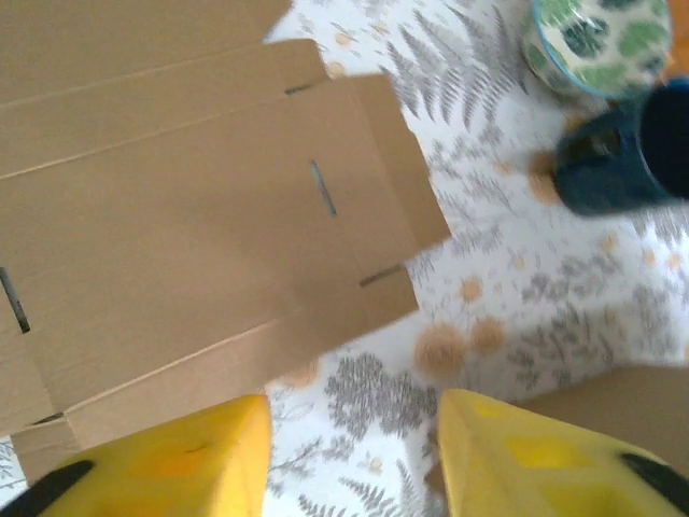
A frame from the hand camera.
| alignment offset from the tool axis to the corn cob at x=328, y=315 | not in view |
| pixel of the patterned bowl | x=596, y=39 |
